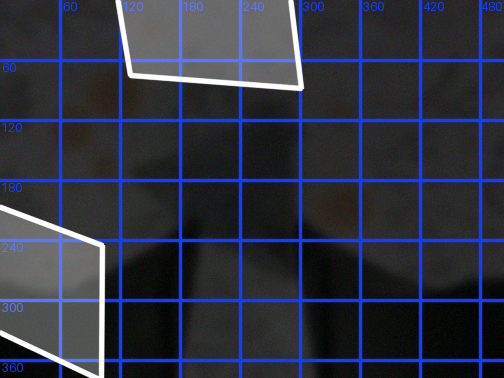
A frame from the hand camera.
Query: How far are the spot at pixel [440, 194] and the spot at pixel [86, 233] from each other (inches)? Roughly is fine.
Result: Estimated: 10 inches.
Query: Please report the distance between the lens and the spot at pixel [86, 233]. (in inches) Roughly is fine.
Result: That's 9 inches.
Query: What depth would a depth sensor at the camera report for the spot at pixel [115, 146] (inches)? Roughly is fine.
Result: Depth: 9 inches.
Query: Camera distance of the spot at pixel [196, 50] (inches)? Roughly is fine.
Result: Looks like 8 inches.
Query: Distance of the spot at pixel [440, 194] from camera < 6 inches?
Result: No.
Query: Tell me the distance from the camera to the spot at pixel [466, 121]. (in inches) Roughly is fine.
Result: The camera is 8 inches from the spot at pixel [466, 121].
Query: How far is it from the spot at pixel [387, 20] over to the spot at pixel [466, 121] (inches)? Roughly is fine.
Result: 3 inches or so.
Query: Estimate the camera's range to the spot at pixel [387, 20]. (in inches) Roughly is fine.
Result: 8 inches.
